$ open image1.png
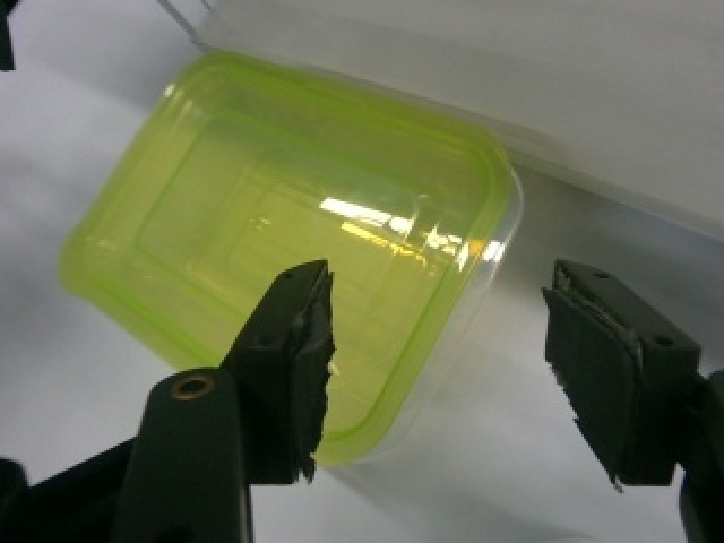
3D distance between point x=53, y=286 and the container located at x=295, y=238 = 14.4 cm
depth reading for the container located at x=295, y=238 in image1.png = 21.6 cm
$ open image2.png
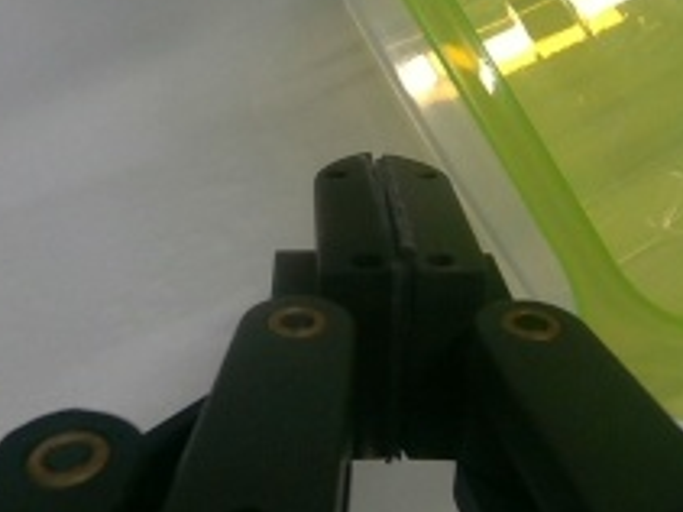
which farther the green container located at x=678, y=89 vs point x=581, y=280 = The green container located at x=678, y=89
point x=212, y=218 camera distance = 13.1 cm
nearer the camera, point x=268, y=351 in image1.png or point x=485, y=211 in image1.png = Point x=268, y=351 in image1.png
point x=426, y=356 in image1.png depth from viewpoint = 13.2 cm
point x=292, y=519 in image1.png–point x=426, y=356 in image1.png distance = 9.7 cm
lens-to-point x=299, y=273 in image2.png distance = 9.3 cm
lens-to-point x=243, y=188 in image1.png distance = 23.2 cm
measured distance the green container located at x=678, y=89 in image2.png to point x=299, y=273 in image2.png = 12.3 cm
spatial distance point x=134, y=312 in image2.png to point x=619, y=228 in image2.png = 10.6 cm
